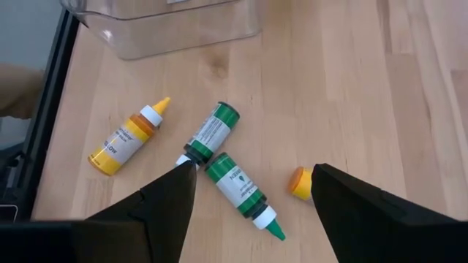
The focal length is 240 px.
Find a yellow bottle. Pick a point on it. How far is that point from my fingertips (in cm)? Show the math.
Where the fingertips would meet: at (256, 171), depth ≈ 10.9 cm
Yellow bottle: at (129, 139), depth ≈ 28.3 cm
Ahead = object depth - fingertip depth = 28.3 - 10.9 = 17.4 cm
Right of the fingertips ≈ -13.5 cm
Down from the fingertips ≈ -0.9 cm
Distance = √(ahead² + right² + down²) = √(17.4² + (-13.5)² + (-0.9)²) = 22.0 cm
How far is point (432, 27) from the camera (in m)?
0.37
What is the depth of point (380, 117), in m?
0.33
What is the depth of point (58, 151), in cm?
30.9
